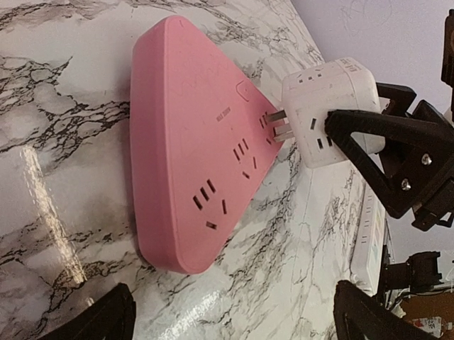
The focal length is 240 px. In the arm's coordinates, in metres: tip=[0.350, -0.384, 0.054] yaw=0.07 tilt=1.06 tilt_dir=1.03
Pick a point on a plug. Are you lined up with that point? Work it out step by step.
Plug: pixel (339, 84)
Going straight down, the gripper lands at: (175, 289)
Error right in the image ~ 0.034 m
Error up in the image ~ 0.106 m
Image right, in the arm's axes = (cos(yaw), sin(yaw)) = (cos(0.07), sin(0.07)) = (0.998, 0.070)
Image up, in the arm's axes = (-sin(yaw), cos(yaw)) = (-0.070, 0.998)
Move = error right * image right + error up * image up = 0.034 * (0.998, 0.070) + 0.106 * (-0.070, 0.998) = (0.027, 0.108) m
Goal = tip + move = (0.350, -0.384) + (0.027, 0.108) = (0.377, -0.276) m
Length of the move = sqrt(0.027**2 + 0.108**2) = 0.111 m
Lined up (within 0.02 m)? 0.111 >= 0.02, so no
